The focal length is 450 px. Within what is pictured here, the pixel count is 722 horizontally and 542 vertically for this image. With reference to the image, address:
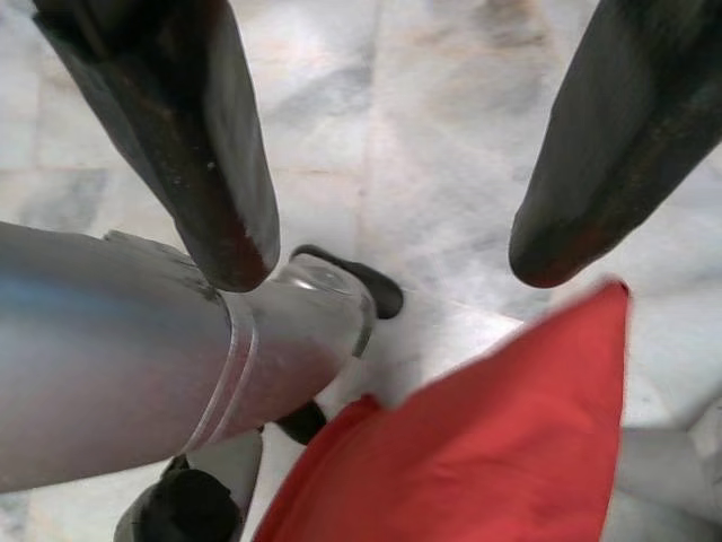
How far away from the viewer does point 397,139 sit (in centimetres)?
67.1

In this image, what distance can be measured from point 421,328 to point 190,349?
0.503m

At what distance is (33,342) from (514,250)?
0.145 metres

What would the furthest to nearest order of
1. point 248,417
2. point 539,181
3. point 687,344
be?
point 687,344 > point 248,417 > point 539,181

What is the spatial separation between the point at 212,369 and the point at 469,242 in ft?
1.701

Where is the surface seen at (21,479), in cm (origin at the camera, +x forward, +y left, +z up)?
(14.9, 11.5, -6.9)

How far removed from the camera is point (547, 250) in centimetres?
8.7

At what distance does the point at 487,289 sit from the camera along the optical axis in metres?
0.645

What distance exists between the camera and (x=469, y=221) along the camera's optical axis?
65.2cm

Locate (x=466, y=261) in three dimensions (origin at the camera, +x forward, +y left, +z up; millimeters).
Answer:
(650, -148, 20)

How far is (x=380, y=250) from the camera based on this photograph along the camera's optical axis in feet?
2.184

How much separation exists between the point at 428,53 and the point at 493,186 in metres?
0.227

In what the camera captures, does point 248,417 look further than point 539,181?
Yes

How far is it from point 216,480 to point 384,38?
64.8cm

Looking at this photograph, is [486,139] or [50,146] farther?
[50,146]

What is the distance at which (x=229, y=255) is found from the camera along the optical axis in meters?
0.080

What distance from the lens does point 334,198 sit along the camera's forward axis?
0.678m

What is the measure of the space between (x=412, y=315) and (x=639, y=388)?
13.41 inches

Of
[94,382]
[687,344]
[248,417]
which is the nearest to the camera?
[94,382]

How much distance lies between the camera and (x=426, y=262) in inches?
25.88

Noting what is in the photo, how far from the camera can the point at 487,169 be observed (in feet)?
2.144

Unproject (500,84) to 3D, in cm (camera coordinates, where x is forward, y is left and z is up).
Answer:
(65.7, -20.1, 28.3)
